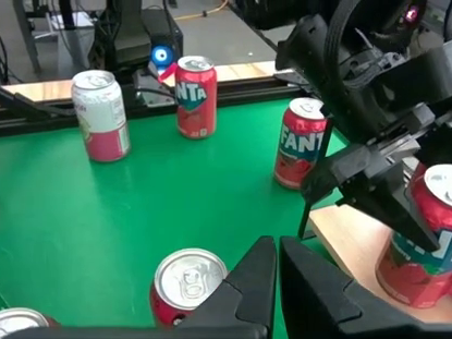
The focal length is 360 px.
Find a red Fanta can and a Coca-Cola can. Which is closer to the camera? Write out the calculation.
Red Fanta can: at (197, 75), depth ≈ 53.0 cm
Coca-Cola can: at (192, 270), depth ≈ 26.9 cm
Compare the depths: 26.9 < 53.0
Closer: Coca-Cola can
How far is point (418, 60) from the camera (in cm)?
23.0
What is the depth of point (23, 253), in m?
0.407
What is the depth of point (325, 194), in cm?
25.1
